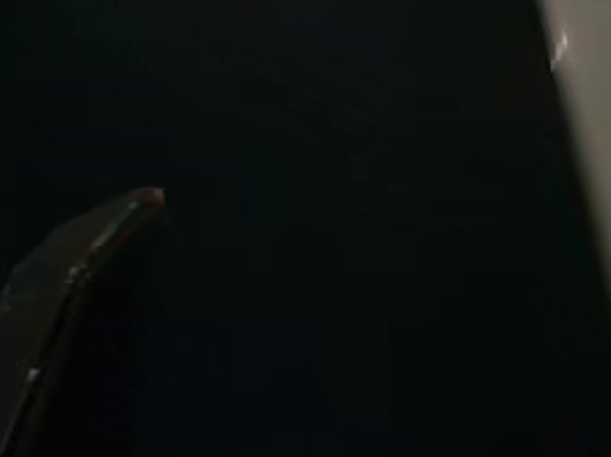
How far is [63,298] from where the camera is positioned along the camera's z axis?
0.276 ft

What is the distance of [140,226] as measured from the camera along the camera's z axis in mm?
99

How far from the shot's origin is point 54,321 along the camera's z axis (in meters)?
0.082

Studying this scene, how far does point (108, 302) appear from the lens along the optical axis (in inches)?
3.49

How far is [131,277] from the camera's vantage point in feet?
0.310

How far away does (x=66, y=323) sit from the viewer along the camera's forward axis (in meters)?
0.082

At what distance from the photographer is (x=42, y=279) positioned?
8.8 centimetres
